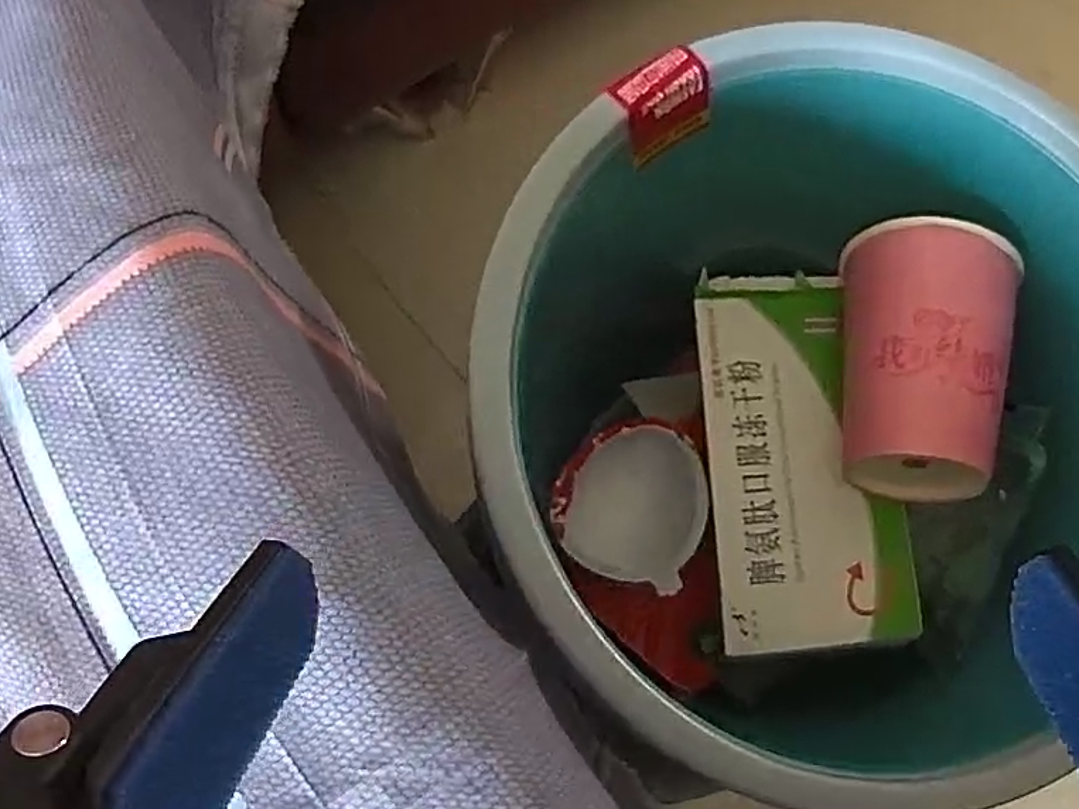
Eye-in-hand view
1. Keeping the camera still, which direction would the teal bin near column 836, row 127 have to move to be centred left-to-right in the image? Answer left or right.
Left
2. Which way across the photo must the grey cloth near column 19, row 364 be dragged so that it reaches the teal bin near column 836, row 127? Answer right or left.
Right
3. To put the teal bin near column 836, row 127 at the pink cup, which way in the frame must it move? Answer with up or down.
Down
4. So in this shot, is the grey cloth near column 19, row 364 right or left of the pink cup?
Left
5. In this wrist-camera image, is the grey cloth near column 19, row 364 closer to the camera than the pink cup or farther from it?
Closer
6. On the screen, to get to the grey cloth near column 19, row 364, which vertical direction does the teal bin near column 836, row 127 need to take?
Down
7. From where the camera sits, is the teal bin near column 836, row 127 farther or closer than the grey cloth near column 19, row 364?
Farther
